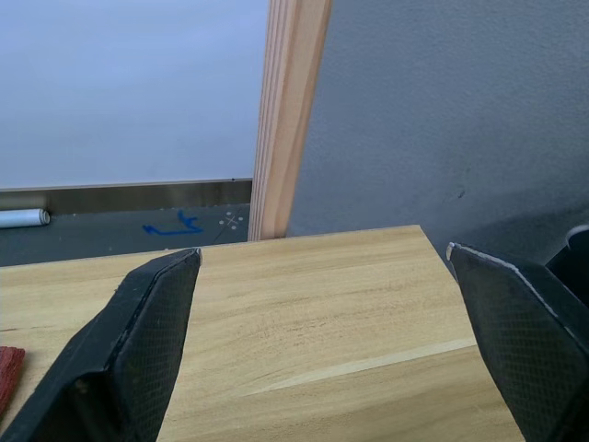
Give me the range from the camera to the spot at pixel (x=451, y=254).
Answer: approximately 0.10 m
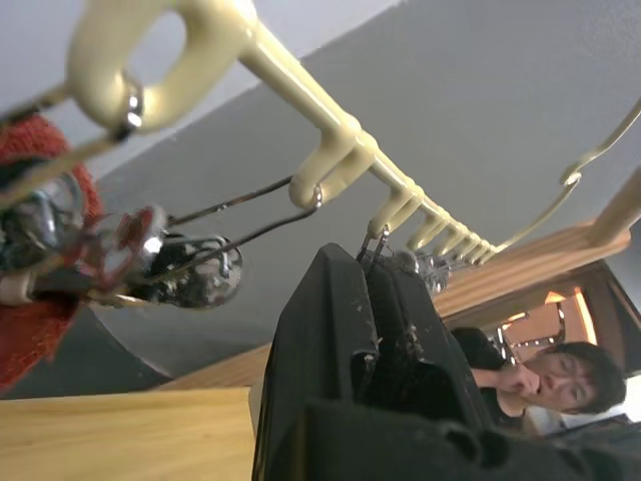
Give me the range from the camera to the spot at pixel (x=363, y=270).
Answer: approximately 0.09 m
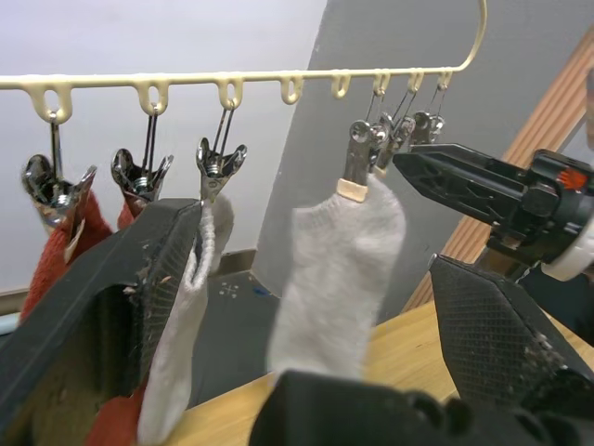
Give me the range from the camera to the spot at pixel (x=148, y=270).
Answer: approximately 0.07 m
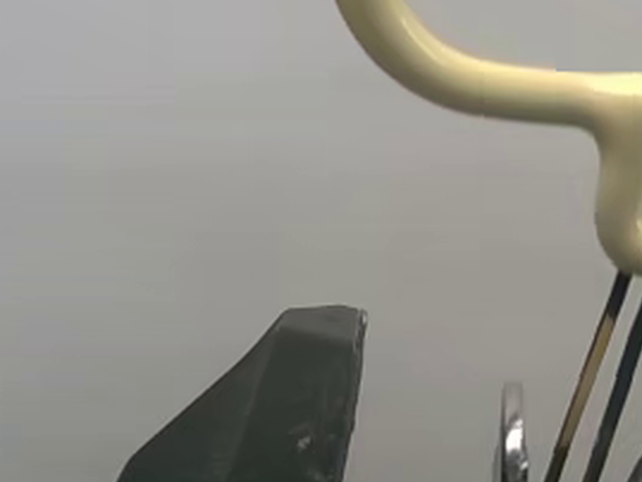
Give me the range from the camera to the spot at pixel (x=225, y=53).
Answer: approximately 0.62 m
